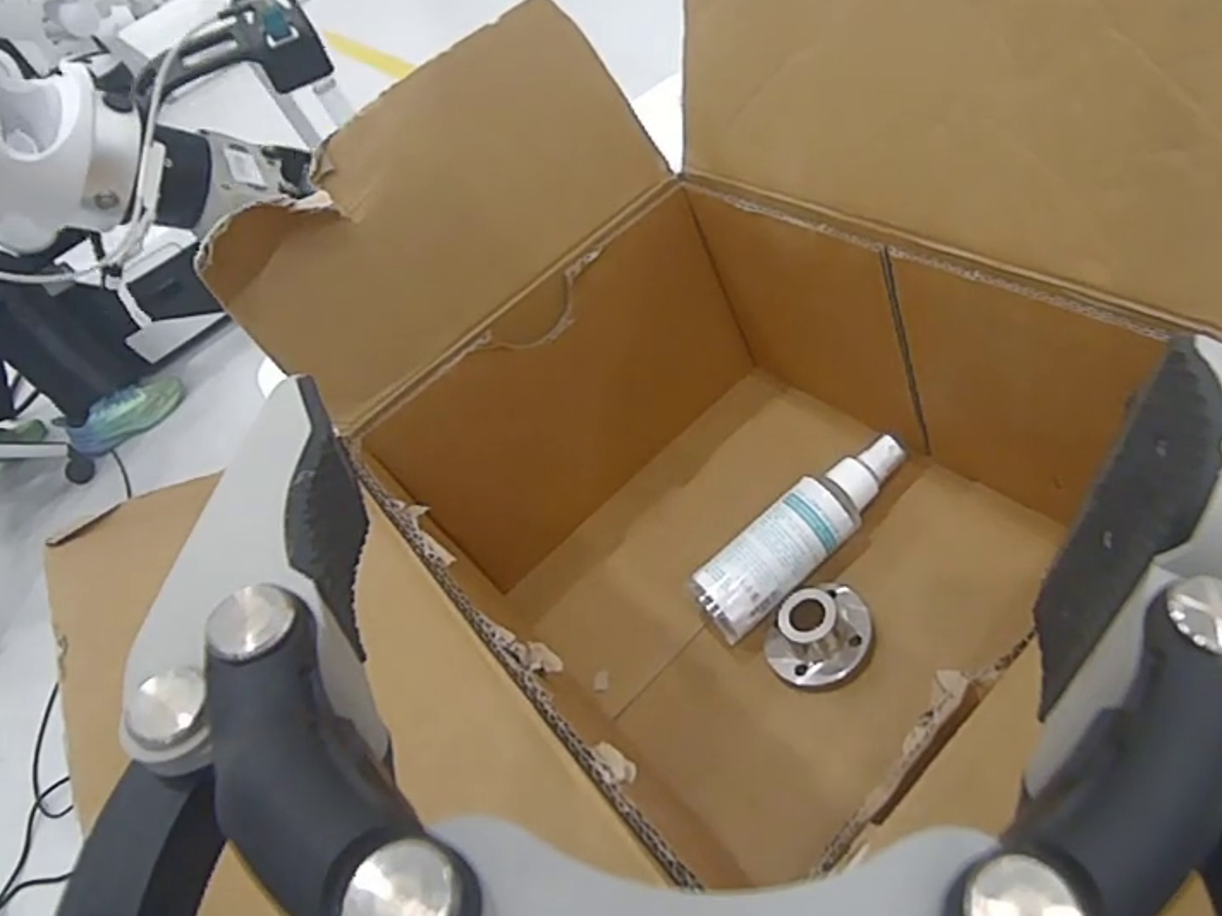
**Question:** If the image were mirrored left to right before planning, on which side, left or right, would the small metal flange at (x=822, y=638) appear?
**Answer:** Left

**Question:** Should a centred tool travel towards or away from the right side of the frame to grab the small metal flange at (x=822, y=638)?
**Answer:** Towards

